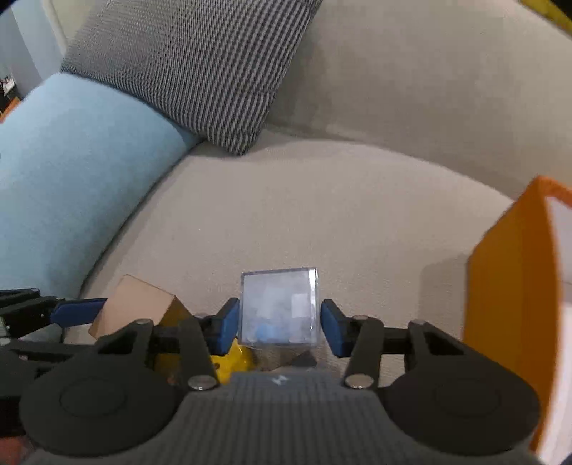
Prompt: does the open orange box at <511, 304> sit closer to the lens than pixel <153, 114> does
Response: yes

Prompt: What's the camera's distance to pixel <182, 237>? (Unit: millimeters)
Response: 265 millimeters

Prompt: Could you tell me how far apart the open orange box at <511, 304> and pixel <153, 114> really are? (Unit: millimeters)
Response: 433 millimeters

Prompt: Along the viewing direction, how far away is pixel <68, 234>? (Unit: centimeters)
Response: 22.1 centimeters

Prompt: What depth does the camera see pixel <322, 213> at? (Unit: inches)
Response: 10.2 inches

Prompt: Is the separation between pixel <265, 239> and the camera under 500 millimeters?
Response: yes

